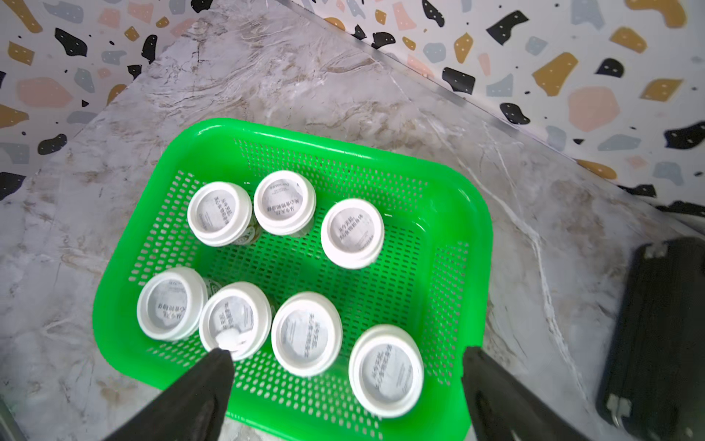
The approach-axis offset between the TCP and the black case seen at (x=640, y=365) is 4.1 in.
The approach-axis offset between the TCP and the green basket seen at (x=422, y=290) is 7.2 in.
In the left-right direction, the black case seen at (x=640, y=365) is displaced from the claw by 11.8 in to the right.
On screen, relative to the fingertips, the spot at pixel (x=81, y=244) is higher.
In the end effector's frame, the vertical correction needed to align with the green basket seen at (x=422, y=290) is 5.1 in down.
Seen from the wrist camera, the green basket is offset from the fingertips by 3.7 in to the right.
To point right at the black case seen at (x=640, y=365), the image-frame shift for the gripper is down.
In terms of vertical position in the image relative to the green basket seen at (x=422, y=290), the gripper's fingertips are further down.
